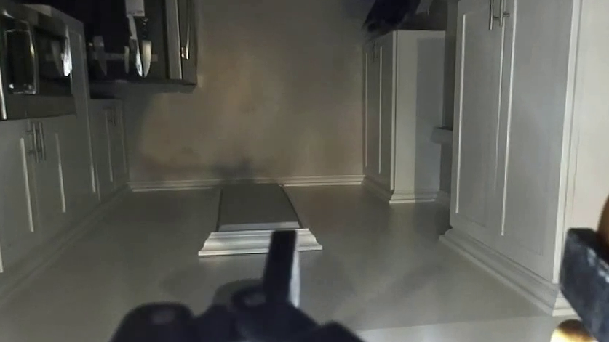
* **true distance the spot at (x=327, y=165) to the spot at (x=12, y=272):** 96.4 inches
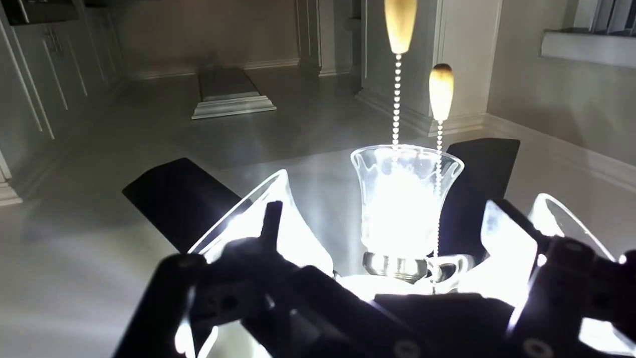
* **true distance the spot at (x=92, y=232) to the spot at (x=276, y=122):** 45.5 inches
